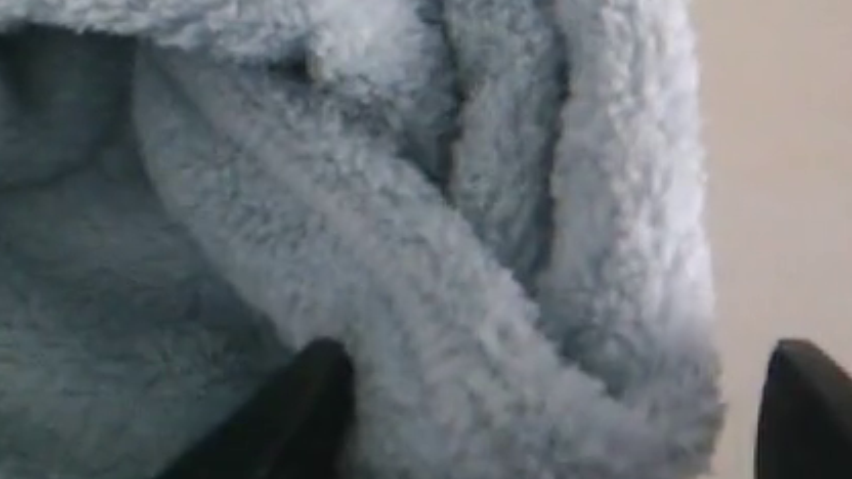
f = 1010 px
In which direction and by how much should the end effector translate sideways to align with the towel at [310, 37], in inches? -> left 1.2in
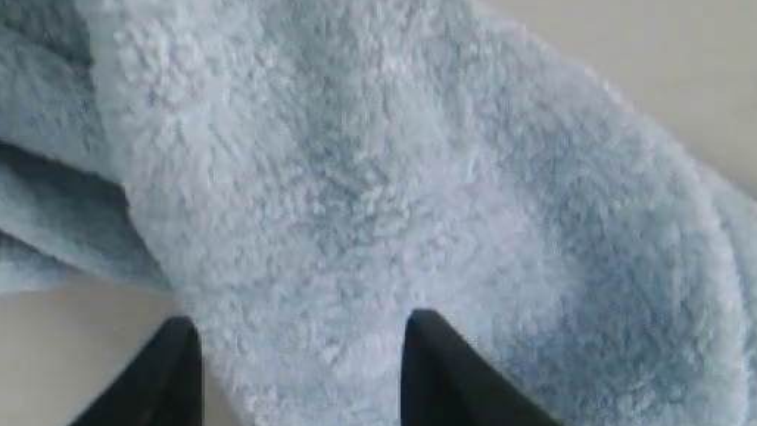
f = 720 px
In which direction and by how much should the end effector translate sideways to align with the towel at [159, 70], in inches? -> left 1.0in
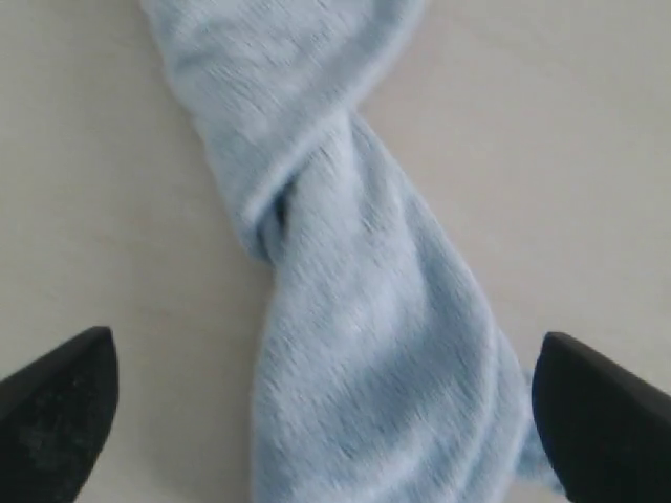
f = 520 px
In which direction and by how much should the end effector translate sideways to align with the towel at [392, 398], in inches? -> right 1.2in
